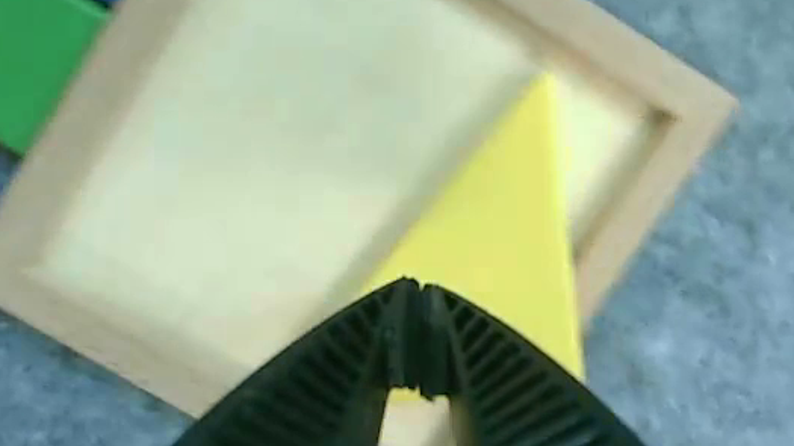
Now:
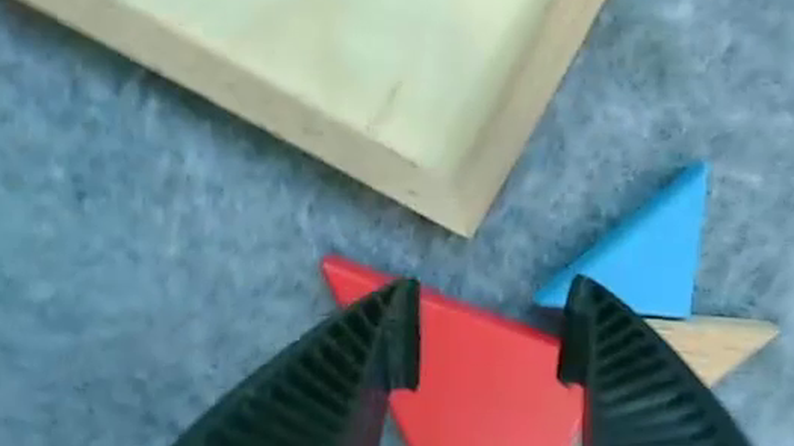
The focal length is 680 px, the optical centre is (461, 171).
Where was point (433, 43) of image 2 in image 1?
hidden
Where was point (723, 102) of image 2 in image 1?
[692, 413]
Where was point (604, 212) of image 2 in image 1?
out of view
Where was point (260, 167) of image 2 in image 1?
hidden
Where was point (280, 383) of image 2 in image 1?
on the gripper
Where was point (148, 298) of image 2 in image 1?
out of view
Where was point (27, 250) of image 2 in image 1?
out of view
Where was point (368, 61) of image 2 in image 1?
hidden
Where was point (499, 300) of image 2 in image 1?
out of view
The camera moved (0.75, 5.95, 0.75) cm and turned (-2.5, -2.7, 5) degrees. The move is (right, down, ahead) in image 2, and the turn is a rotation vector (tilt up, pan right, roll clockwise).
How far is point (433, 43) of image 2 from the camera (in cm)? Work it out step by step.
Same point in image 1: hidden, so can't triangulate
Estimated depth ≈ 14.6 cm
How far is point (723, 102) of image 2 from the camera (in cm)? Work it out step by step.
Same point in image 1: (692, 413)
Lens distortion: small
Corrected for the turn = (692, 413) rotated by (2.5, 2.7, -5) degrees = (744, 362)
Parallax in y = 362 - 102 = 260 px
Pixels from centre = 362 - 171 = 191 px
Depth = (focal length × move down - pixels from centre × move ahead) / parallax = (680 × 5.95 - 191 × 0.75) / 260 = (4046 - 143.25) / 260 = 3902.75 / 260 = 15.0 cm
